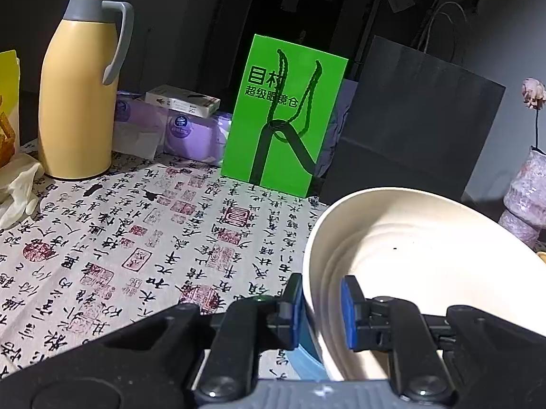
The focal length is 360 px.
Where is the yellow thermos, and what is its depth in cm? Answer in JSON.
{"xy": [80, 83], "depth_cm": 43.1}
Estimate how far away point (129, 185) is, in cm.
54.5
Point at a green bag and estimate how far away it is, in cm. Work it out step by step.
Position in the image: (284, 117)
Opposite edges: (235, 102), (326, 128)
Apparent size = sqrt((326 - 235)**2 + (128 - 102)**2) = 95 px
True size ~ 17.9 cm
Depth = focal length * true size / apparent size = 360 * 17.9 / 95 = 67.8 cm
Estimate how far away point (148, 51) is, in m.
2.53
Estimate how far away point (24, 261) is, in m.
0.31
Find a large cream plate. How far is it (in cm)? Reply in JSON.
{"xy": [431, 259], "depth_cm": 23.4}
